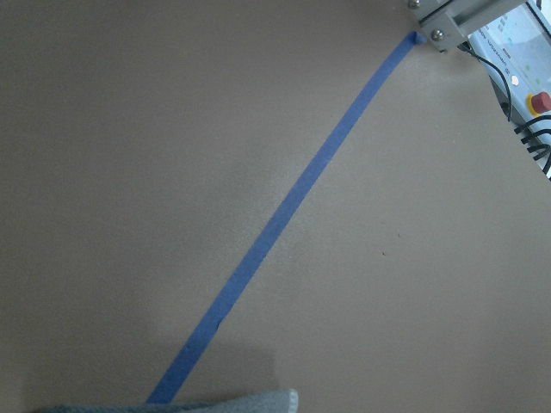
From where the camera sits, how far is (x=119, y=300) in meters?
0.179

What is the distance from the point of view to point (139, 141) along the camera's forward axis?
0.197m

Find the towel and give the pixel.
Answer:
(215, 402)

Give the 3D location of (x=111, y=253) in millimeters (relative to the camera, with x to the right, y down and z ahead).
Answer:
(-74, 21, 181)

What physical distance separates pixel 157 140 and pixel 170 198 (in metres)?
0.030

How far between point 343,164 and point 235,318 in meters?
0.123

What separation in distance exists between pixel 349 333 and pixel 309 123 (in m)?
0.133

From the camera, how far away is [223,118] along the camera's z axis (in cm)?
22.4

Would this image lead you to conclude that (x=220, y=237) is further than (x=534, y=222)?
No

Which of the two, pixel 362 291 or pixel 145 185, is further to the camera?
pixel 362 291

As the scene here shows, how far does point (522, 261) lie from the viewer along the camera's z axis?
0.351 m

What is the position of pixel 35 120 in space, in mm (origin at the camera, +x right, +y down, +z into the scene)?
(-106, -39, 176)

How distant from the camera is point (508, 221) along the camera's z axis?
0.351 m

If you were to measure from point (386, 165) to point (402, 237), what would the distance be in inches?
2.04

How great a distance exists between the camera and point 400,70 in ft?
1.027

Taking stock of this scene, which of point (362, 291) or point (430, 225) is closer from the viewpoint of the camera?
point (362, 291)

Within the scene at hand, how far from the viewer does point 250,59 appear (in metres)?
0.242

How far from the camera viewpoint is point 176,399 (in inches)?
7.23
